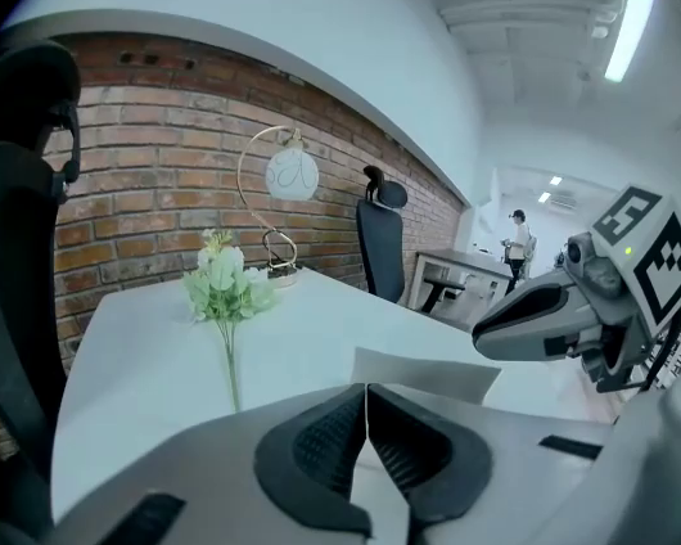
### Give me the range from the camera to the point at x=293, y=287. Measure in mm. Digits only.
496

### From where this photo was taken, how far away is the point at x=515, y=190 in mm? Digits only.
3393

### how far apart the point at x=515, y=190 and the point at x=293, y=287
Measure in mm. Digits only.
5533

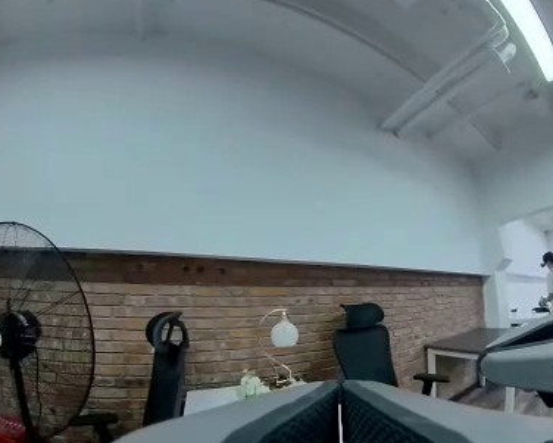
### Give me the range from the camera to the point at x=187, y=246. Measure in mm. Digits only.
1116

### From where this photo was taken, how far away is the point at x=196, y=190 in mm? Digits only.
1228

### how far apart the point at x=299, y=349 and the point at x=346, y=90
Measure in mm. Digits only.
2200

